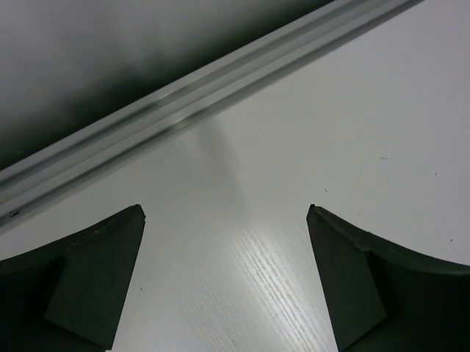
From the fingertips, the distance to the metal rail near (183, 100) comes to 19.6 centimetres.
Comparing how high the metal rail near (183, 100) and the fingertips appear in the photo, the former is higher.
